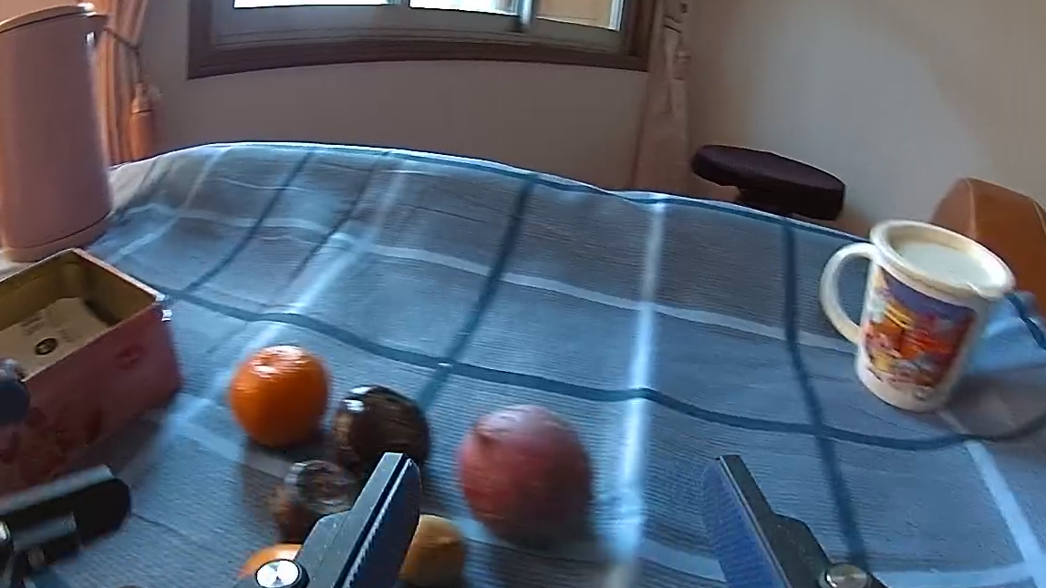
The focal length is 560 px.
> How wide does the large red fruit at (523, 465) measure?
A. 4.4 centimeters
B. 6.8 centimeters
A
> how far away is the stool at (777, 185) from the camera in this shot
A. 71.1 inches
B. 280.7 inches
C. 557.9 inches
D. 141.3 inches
A
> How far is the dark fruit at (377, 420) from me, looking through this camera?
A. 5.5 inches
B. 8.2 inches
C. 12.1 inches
B
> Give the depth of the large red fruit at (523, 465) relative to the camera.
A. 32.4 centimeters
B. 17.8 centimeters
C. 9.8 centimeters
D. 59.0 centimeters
B
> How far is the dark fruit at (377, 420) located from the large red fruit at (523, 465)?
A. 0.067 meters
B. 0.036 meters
A
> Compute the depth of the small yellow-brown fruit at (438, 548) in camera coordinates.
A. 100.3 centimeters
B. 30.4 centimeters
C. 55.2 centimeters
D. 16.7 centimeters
D
